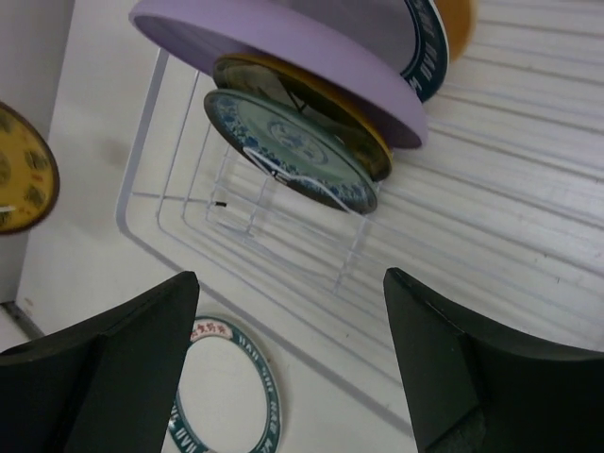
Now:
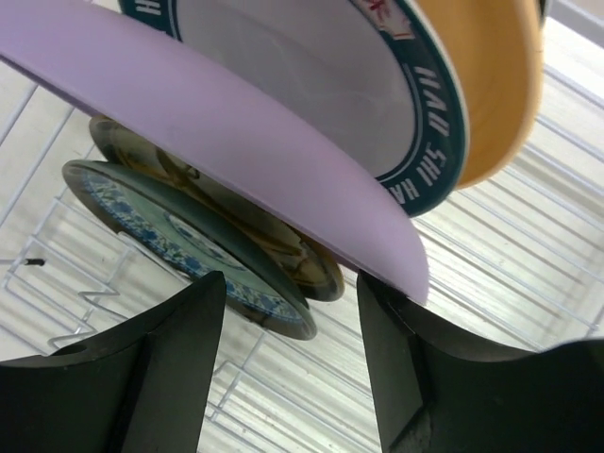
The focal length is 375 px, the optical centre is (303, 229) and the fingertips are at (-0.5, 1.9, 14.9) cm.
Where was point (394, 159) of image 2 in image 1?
[407, 58]
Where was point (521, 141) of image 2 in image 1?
out of view
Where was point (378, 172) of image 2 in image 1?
[400, 69]
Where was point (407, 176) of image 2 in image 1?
[414, 75]
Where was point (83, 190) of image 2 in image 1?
[216, 119]
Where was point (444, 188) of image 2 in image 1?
[440, 76]
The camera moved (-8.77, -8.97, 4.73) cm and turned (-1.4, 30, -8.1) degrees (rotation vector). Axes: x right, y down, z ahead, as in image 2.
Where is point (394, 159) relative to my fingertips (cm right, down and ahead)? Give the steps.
In image 1: (407, 58)
Lens distortion: small
Without the rotation = (407, 58) rotated by (1.4, -30, 8.1) degrees = (231, 53)
Parallax in x = 231 - 394 = -163 px
Pixels from centre = 231 - 303 = -72 px
Depth = (focal length × move right - pixels from centre × move ahead) / parallax = (375 × (-8.77) - (-72) × 4.73) / (-163) = (-3288.75 - (-340.56)) / (-163) = -2948.19 / (-163) = 18.1 cm
Right of the camera = (x - centre x) × depth / focal length = (394 - 303) × 18.1 / 375 = 4.4 cm
Down from the camera = (y - centre y) × depth / focal length = (159 - 229) × 18.1 / 375 = -3.4 cm
Offset = (right, down, depth) - fingertips = (4.4, -3.4, 18.1) - (-0.5, 1.9, 14.9) = (4.9, -5.3, 3.2) cm
Would the fingertips close on that exact spot? no
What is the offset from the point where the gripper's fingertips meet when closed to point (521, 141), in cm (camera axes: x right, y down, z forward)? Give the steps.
In image 1: out of view, so can't triangulate
Estimated depth ≈ 13.3 cm
Right of the camera = (x - centre x) × depth / focal length = (521 - 303) × 13.3 / 375 = 7.7 cm
Down from the camera = (y - centre y) × depth / focal length = (141 - 229) × 13.3 / 375 = -3.1 cm
Offset = (right, down, depth) - fingertips = (7.7, -3.1, 13.3) - (-0.5, 1.9, 14.9) = (8.2, -5.0, -1.6) cm
Would the fingertips close on that exact spot? no
